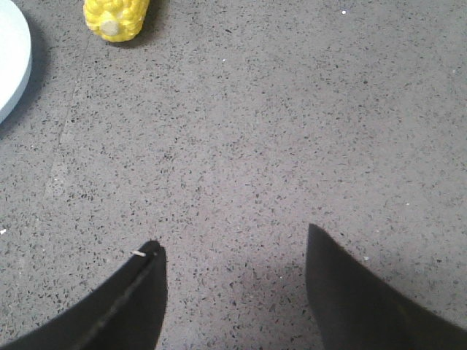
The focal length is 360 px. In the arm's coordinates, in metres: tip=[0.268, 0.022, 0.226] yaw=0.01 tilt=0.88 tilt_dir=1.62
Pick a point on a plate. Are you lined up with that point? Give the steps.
Plate: pixel (15, 36)
Where the gripper would land if it went straight down: (249, 314)
Gap right in the picture ≈ -0.191 m
Gap up in the picture ≈ 0.223 m
Picture right, in the arm's axes = (cos(yaw), sin(yaw)) = (cos(0.01), sin(0.01)) = (1.000, 0.010)
Picture up, in the arm's axes = (-sin(yaw), cos(yaw)) = (-0.010, 1.000)
Move = gap right × picture right + gap up × picture up = -0.191 × (1.000, 0.010) + 0.223 × (-0.010, 1.000) = (-0.193, 0.221) m
Target = tip + move = (0.268, 0.022) + (-0.193, 0.221) = (0.075, 0.243) m
Distance to move = √((-0.193)² + 0.221²) = 0.293 m
Lined up (within 0.02 m)? 0.293 ≥ 0.02, so no
